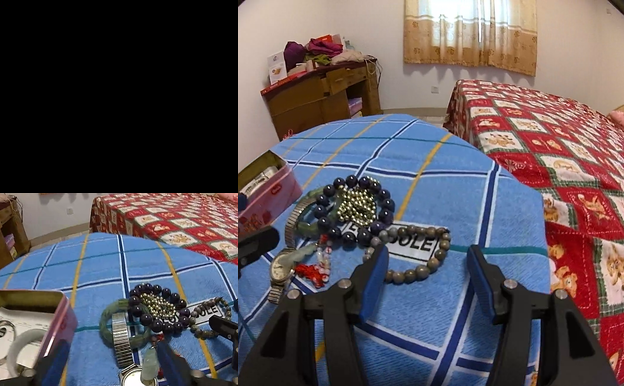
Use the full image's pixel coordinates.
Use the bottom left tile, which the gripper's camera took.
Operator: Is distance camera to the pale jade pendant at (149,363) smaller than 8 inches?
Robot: Yes
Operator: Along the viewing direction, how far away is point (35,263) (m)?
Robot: Point (35,263) sits about 0.302 meters away.
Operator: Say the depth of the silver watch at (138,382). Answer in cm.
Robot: It's about 12.5 centimeters away.
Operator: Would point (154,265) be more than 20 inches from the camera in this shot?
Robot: No
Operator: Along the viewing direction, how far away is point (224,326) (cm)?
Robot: Looks like 13.4 centimeters.
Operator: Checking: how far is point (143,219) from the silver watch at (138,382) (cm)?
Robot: It's about 53.1 centimeters.
